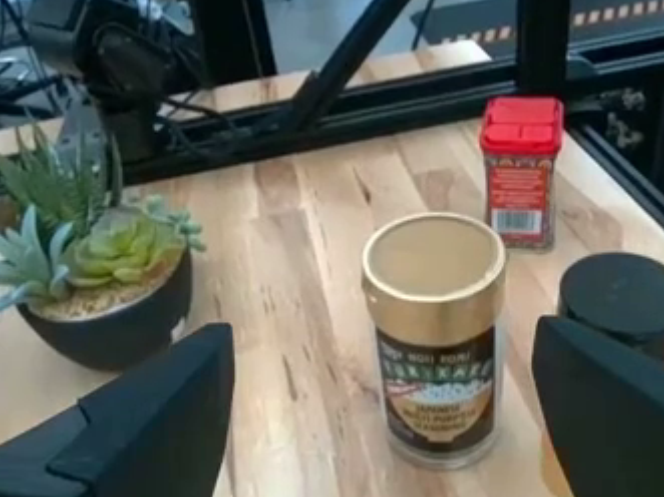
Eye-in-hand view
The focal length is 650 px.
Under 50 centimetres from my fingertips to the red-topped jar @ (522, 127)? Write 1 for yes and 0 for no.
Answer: 1
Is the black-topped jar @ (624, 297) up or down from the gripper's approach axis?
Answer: down
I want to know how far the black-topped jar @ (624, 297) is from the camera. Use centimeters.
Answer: 23.1 centimetres
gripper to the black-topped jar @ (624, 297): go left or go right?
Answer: right
